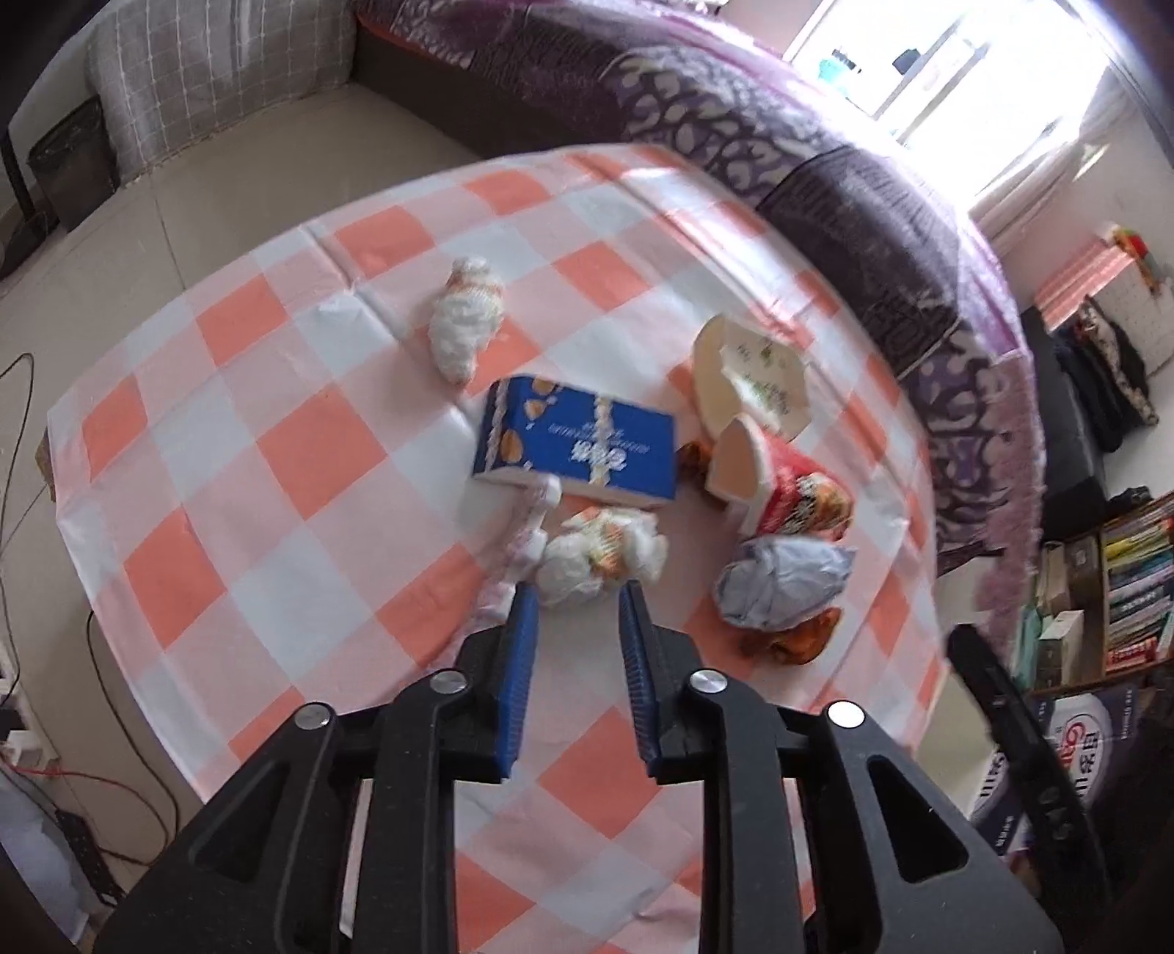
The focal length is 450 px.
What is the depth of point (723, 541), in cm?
25.9
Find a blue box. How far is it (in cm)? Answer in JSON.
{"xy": [580, 448], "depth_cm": 22.8}
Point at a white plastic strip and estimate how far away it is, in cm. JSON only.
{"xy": [525, 536], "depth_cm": 21.3}
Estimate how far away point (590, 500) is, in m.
0.24
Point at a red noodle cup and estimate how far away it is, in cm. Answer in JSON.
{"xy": [786, 485], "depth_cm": 21.1}
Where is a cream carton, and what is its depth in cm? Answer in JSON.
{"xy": [749, 382], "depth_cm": 26.9}
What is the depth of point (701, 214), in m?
0.36
